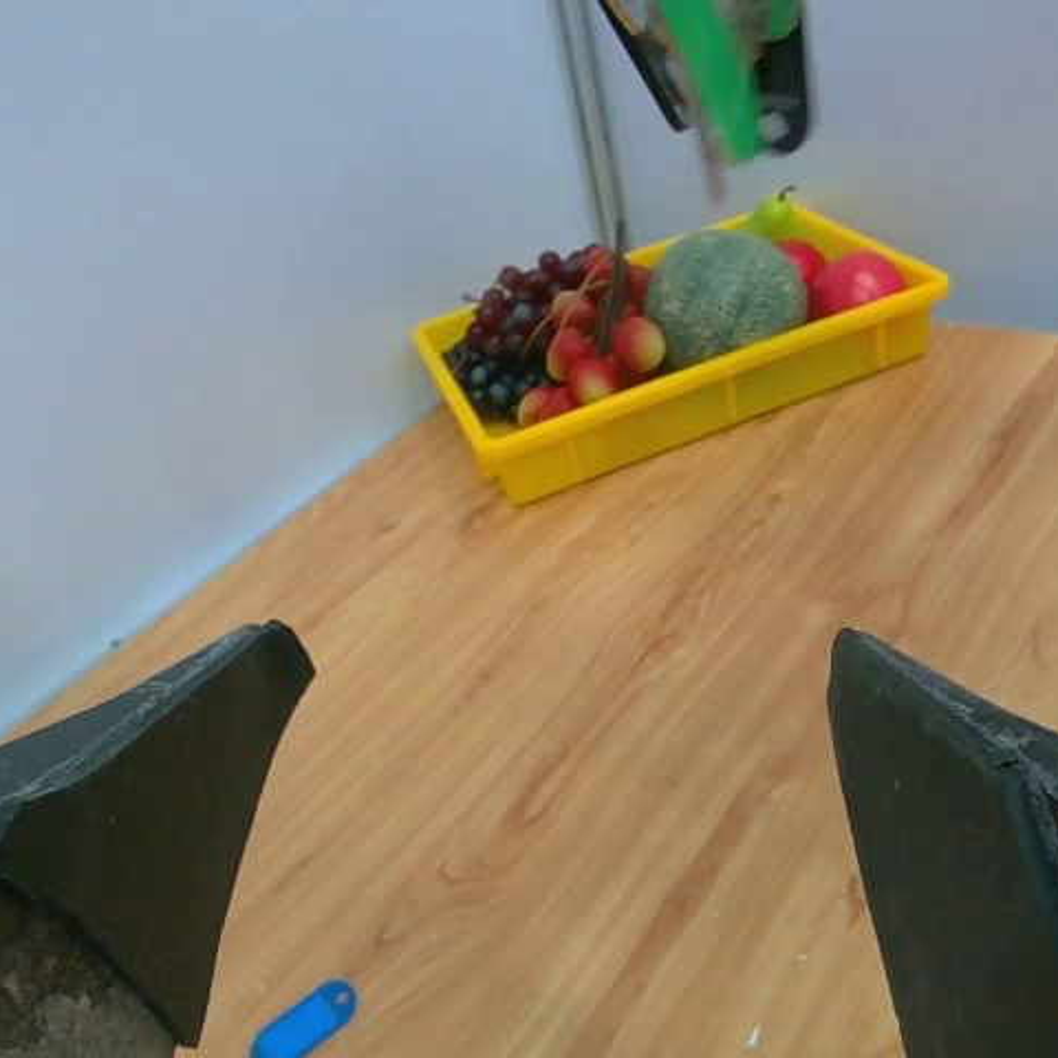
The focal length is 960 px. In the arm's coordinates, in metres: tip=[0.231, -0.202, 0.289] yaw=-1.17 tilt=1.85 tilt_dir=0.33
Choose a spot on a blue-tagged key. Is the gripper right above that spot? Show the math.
Blue-tagged key: pixel (318, 1015)
Spot straight below the gripper: below the picture
Error right in the picture: about -0.170 m
Error up in the picture: about 0.106 m
Picture right, in the arm's axes = (cos(yaw), sin(yaw)) = (cos(-1.17), sin(-1.17)) = (0.390, -0.921)
Picture up, in the arm's axes = (-sin(yaw), cos(yaw)) = (0.921, 0.390)
Move = error right * picture right + error up * picture up = -0.170 * (0.390, -0.921) + 0.106 * (0.921, 0.390) = (0.031, 0.198) m
Goal = tip + move = (0.231, -0.202) + (0.031, 0.198) = (0.262, -0.004) m
Distance to move = sqrt(0.031^2 + 0.198^2) = 0.200 m
Lined up (within 0.02 m)? 0.200 >= 0.02, so no
